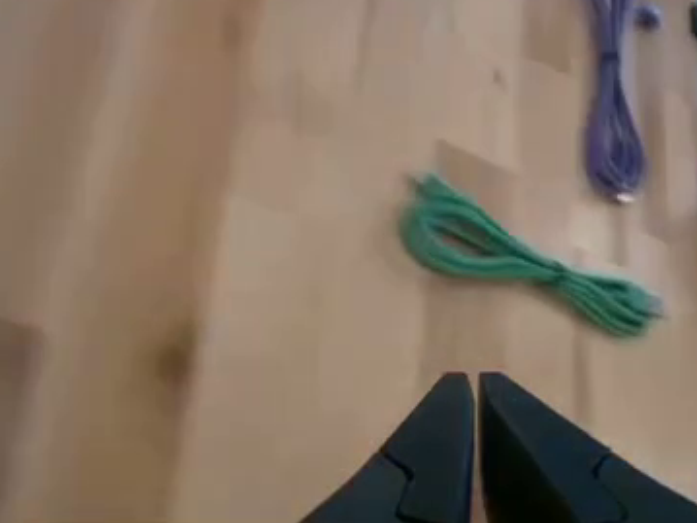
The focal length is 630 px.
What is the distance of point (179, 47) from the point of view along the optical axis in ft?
0.77

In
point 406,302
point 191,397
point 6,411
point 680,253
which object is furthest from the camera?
point 680,253

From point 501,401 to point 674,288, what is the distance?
32.0 cm

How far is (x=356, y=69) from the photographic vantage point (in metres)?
0.27

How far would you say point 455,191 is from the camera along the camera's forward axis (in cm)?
27.9

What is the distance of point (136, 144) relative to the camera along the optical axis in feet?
0.72

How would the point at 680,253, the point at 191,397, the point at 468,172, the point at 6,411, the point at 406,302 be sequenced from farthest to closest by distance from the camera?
the point at 680,253 > the point at 468,172 > the point at 406,302 > the point at 191,397 > the point at 6,411

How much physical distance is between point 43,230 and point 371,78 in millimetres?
146

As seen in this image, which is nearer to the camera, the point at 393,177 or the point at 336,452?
the point at 336,452

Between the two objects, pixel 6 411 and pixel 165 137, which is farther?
pixel 165 137

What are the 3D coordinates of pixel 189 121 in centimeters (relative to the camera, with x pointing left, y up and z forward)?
(5.5, 4.9, 23.1)

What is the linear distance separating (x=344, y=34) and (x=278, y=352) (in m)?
0.14

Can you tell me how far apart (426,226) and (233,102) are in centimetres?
8.9

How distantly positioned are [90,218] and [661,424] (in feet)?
0.97

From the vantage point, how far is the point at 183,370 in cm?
20.9

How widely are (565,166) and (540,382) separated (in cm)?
12.0

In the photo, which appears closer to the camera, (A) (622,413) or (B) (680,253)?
(A) (622,413)

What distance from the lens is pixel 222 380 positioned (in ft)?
0.70

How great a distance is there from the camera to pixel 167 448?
200 mm

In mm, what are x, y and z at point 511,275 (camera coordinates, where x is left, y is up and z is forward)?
(-75, -6, 282)

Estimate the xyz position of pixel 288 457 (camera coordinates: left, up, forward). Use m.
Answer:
(0.020, -0.068, 0.218)

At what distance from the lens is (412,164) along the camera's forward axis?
278 mm

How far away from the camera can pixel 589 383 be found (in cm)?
30.2
